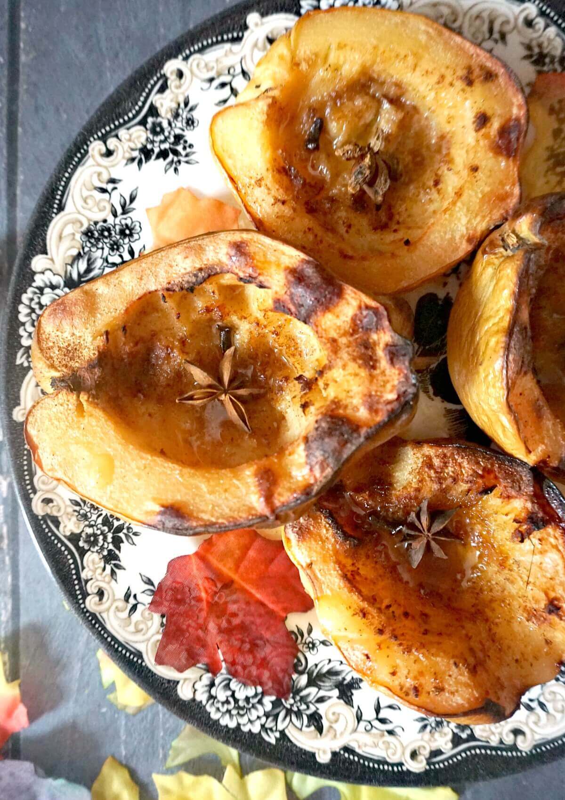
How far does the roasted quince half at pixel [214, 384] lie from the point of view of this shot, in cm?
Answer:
Looks like 20.8cm.
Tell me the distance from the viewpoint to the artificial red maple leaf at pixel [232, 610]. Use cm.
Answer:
Close to 23.9cm.
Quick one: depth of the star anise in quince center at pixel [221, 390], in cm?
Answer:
The camera is 20.7cm from the star anise in quince center at pixel [221, 390].
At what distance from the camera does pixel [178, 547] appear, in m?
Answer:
About 0.241m.
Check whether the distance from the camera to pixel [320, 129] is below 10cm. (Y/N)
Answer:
N
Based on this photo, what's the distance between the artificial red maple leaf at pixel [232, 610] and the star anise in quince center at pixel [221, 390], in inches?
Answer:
About 3.1in, straight-line.
